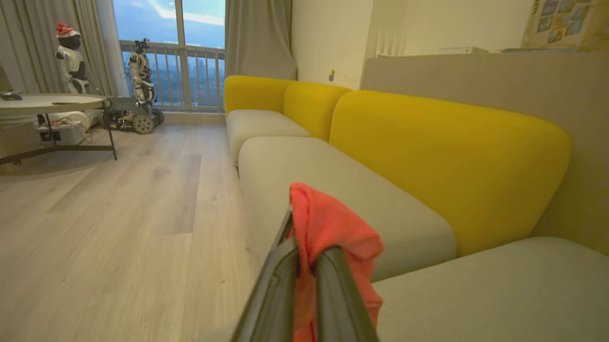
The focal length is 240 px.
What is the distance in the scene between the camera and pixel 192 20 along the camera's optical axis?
9.945ft

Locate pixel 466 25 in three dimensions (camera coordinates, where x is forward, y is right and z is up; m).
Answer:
(1.298, 0.912, 0.821)

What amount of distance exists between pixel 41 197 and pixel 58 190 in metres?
0.090

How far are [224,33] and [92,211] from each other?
2.672 meters

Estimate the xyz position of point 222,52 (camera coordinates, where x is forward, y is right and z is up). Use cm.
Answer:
(325.7, -111.7, 164.8)

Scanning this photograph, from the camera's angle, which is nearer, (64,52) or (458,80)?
(458,80)

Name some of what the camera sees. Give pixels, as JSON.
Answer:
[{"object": "round table", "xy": [53, 101]}]

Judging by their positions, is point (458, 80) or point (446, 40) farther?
point (446, 40)

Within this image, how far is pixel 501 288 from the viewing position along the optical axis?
1.563 feet

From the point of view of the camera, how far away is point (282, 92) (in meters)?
2.586

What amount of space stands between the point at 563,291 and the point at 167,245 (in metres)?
1.268

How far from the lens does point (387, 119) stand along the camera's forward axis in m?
1.080

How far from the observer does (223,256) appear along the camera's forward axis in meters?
0.998

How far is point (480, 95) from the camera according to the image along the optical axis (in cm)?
94.7

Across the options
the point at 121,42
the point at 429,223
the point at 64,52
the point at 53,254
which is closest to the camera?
the point at 429,223

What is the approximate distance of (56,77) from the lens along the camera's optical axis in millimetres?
2440

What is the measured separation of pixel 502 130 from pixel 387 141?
0.448m

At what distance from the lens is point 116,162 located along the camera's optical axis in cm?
180.3
